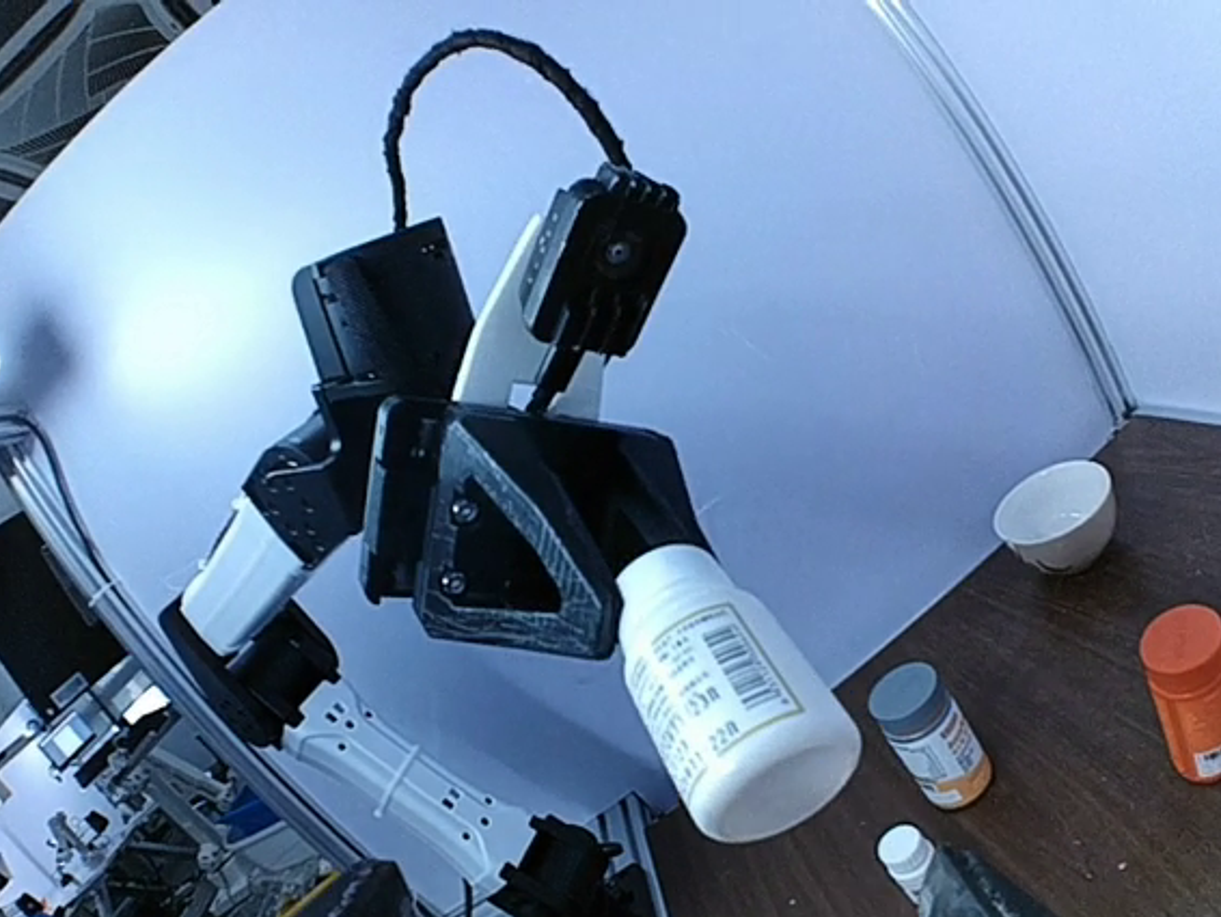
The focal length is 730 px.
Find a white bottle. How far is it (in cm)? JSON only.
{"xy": [756, 738], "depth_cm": 11.4}
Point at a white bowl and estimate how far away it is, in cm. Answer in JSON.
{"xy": [1043, 512], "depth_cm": 61.8}
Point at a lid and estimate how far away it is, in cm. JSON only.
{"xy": [1187, 657], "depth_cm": 31.3}
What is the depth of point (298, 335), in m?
0.609
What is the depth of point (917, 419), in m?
0.723
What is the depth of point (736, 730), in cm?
11.7
